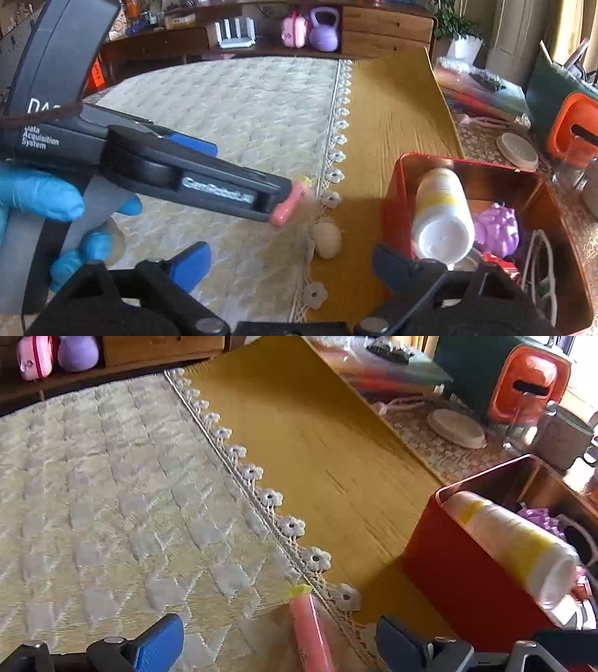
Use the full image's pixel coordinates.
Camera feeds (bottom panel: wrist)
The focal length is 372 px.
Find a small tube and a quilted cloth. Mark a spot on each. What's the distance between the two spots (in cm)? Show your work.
Small tube: at (311, 639), depth ~ 19.7 cm
Quilted cloth: at (62, 508), depth ~ 26.3 cm
Difference in the image plane ~ 20.9 cm
Depth difference = 26.3 - 19.7 = 6.6 cm
Straight-line distance = sqrt(difference in the image plane**2 + depth difference**2) = sqrt(20.9**2 + 6.6**2) = 21.9 cm
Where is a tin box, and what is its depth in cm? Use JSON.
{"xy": [472, 592], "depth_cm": 20.4}
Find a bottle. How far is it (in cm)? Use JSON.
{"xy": [517, 543], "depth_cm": 18.4}
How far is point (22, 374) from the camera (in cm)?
107.6
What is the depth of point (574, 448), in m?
0.384
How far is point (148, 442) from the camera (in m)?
0.332
